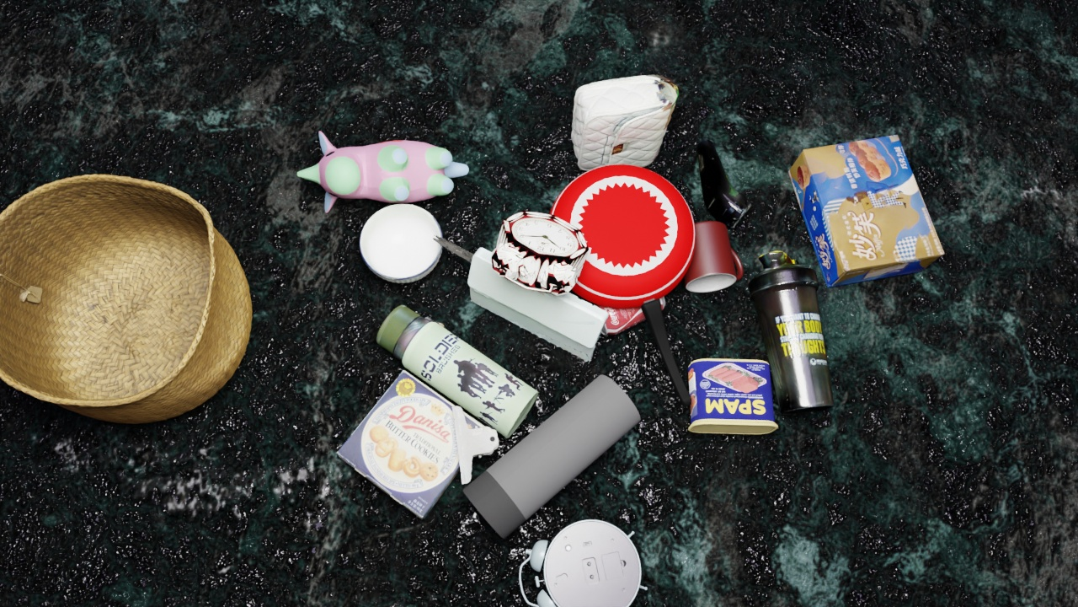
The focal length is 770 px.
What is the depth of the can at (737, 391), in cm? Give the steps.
Edges: (689, 395), (772, 395)
Physical size ≈ 11.5 cm
Apparent size = 772 − 689 = 83 px
Depth = focal length × physical size ÷ apparent size = 770 × 11.5 ÷ 83 = 106.7 cm
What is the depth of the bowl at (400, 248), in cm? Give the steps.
Edges: (359, 245), (441, 246)
Physical size ≈ 12.0 cm
Apparent size = √((441 − 359)² + (246 − 245)²) = 82 px
Depth = focal length × physical size ÷ apparent size = 770 × 12.0 ÷ 82 = 112.7 cm
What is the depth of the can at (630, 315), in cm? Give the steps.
Edges: (605, 321), (663, 310)
Physical size ≈ 8.5 cm
Apparent size = √((663 − 605)² + (321 − 310)²) = 59 px
Depth = focal length × physical size ÷ apparent size = 770 × 8.5 ÷ 59 = 110.9 cm
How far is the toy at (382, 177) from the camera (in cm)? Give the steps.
Edges: (297, 171), (454, 186)
Physical size ≈ 23.3 cm
Apparent size = √((454 − 297)² + (186 − 171)²) = 158 px
Depth = focal length × physical size ÷ apparent size = 770 × 23.3 ÷ 158 = 113.6 cm
